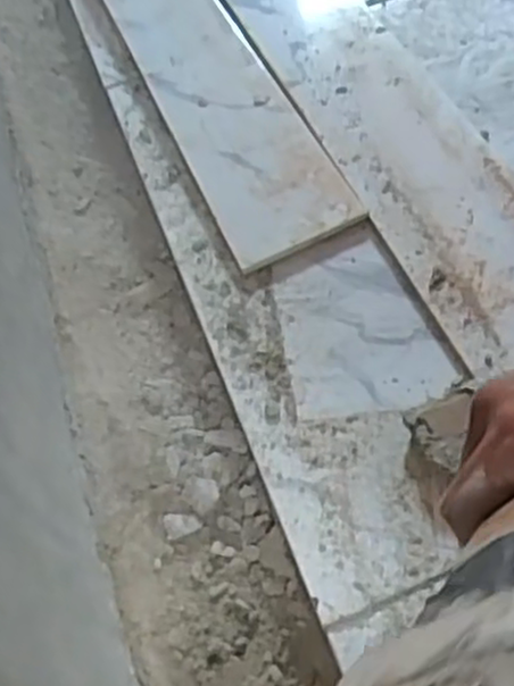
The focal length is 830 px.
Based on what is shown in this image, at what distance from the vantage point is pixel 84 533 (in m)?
0.471

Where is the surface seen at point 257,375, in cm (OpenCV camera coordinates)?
(0.1, 2.3, 59.4)

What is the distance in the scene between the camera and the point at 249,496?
23.17 inches

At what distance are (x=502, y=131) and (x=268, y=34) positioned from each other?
0.230 metres

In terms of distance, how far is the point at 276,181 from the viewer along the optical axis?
65.6 cm

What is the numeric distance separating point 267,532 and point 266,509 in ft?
0.050

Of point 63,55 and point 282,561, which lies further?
point 63,55

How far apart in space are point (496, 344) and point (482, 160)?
16.9 cm

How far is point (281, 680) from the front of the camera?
21.32 inches

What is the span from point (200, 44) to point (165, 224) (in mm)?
186

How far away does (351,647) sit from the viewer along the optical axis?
507mm

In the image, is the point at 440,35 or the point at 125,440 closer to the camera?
the point at 125,440

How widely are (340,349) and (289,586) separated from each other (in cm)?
16.4

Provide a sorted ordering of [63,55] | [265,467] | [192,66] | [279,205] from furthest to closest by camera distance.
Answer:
1. [63,55]
2. [192,66]
3. [279,205]
4. [265,467]

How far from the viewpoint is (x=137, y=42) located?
73.5 cm

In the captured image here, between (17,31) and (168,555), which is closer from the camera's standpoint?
(168,555)

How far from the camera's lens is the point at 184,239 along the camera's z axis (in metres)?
0.653

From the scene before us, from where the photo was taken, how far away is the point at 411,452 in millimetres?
555

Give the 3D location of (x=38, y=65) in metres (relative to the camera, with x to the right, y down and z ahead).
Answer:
(-0.213, -0.271, 0.800)

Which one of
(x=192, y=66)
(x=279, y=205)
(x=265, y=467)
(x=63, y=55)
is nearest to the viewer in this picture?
(x=265, y=467)

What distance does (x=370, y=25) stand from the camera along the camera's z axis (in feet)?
2.414

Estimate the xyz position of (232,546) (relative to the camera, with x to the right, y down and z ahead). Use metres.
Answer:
(-0.016, 0.138, 0.581)

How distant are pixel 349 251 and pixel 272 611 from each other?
0.265 meters
